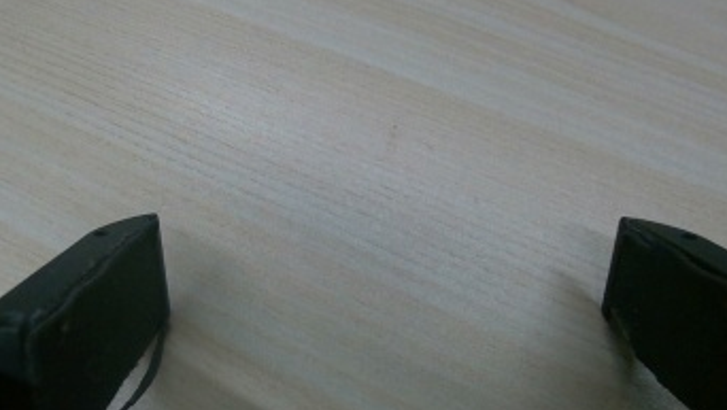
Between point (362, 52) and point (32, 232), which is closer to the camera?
point (32, 232)

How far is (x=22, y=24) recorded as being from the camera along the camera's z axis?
0.133 m

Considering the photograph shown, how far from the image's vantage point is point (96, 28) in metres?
0.133

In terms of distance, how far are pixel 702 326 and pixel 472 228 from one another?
4.9cm

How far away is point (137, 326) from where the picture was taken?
7.3cm

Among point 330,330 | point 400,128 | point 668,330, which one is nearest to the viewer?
point 668,330

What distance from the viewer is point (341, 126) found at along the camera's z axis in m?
0.121

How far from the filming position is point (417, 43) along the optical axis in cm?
13.5

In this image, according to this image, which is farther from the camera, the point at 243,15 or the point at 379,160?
the point at 243,15

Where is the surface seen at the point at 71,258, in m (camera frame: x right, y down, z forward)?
(-0.042, 0.008, 0.065)

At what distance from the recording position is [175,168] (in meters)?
0.113

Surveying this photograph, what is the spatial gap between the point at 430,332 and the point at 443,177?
1.50 inches

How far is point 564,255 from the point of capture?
107 mm

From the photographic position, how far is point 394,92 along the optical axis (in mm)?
126

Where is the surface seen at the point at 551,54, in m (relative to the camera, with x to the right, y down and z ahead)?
(0.054, -0.044, 0.135)

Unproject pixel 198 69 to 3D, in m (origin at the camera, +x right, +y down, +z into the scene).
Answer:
(-0.046, -0.038, 0.128)

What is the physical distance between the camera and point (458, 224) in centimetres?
10.9

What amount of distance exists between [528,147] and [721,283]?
61mm

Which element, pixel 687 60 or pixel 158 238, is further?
pixel 687 60

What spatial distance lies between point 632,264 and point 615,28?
91 mm

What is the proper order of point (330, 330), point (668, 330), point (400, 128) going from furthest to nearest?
point (400, 128) > point (330, 330) > point (668, 330)

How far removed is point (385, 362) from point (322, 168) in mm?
48

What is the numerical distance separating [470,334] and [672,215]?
0.059 meters
